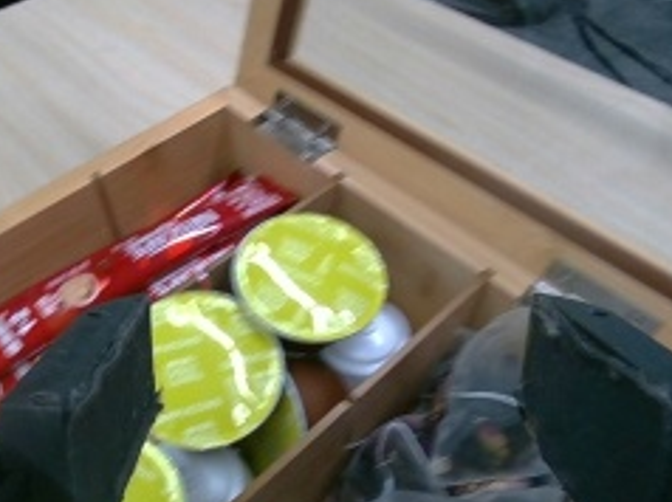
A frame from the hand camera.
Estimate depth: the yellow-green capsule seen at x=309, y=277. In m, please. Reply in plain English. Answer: Relative to the camera, the yellow-green capsule seen at x=309, y=277 sits at a depth of 0.212 m.
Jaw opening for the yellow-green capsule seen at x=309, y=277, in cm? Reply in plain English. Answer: The breadth of the yellow-green capsule seen at x=309, y=277 is about 5.4 cm.
